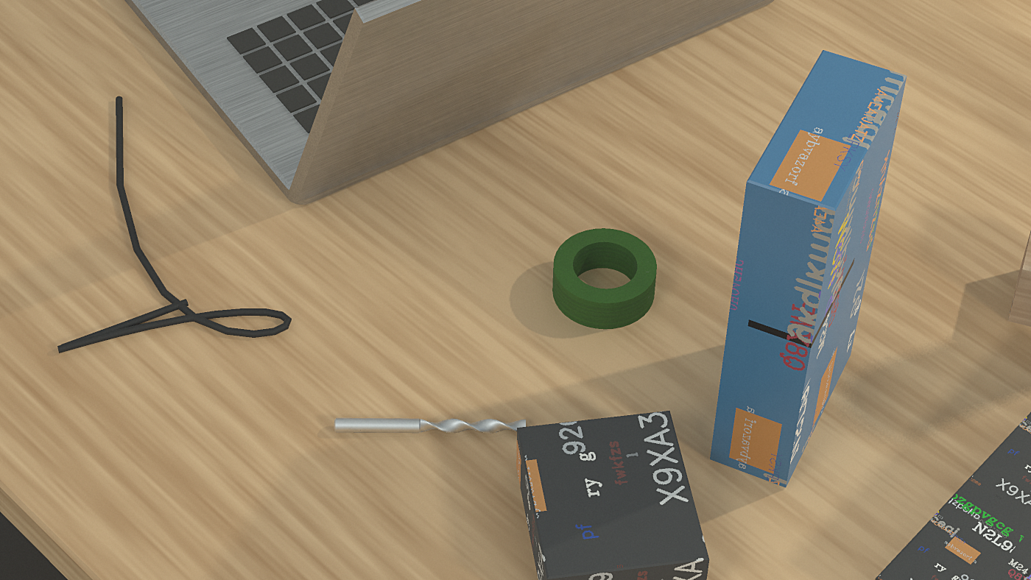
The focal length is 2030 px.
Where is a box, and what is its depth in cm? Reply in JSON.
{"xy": [803, 263], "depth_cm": 82.9}
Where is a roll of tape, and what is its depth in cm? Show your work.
Position in the image: (599, 300)
Endpoints: (553, 276), (655, 280)
Apparent size = √((655 - 553)² + (280 - 276)²) = 102 px
Real size ≈ 5.0 cm
Depth = focal length · real size / apparent size = 2030 · 5.0 / 102 = 99.5 cm
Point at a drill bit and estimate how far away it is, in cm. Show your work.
Position in the image: (420, 425)
Endpoints: (334, 425), (525, 426)
Apparent size = √((525 - 334)² + (426 - 425)²) = 191 px
Real size ≈ 8.9 cm
Depth = focal length · real size / apparent size = 2030 · 8.9 / 191 = 94.6 cm
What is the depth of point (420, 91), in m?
0.991
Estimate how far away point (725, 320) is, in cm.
100.5
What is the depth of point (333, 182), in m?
1.049
